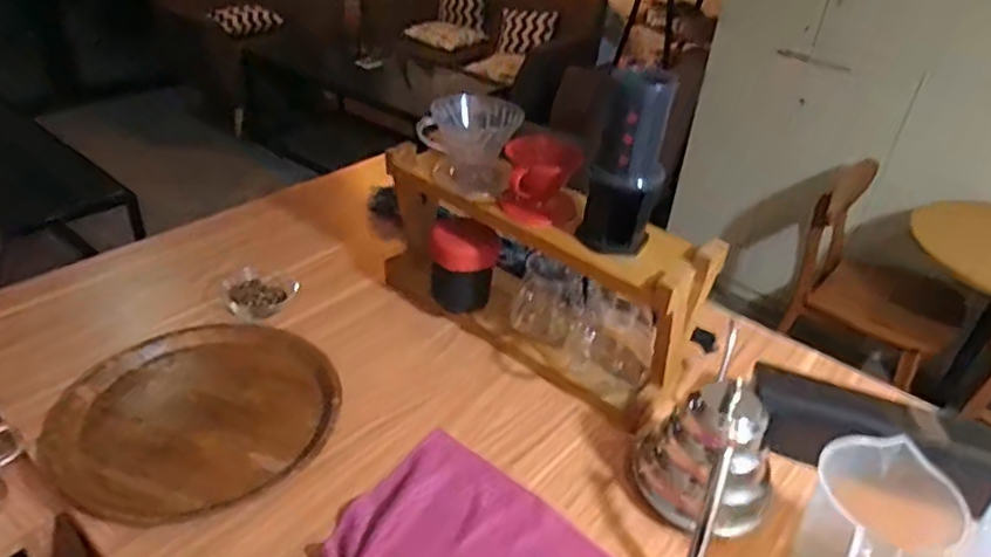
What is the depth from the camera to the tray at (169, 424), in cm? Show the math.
Edge pixels: (42, 470), (337, 372)
Actual size parallel to the image plane ≈ 36.0 cm
Size in pixels = √((337 − 42)² + (470 − 372)²) = 311 px
Focal length ≈ 670 px
Distance from the camera = focal length × actual size / size in pixels = 670 × 36.0 / 311 = 77.6 cm
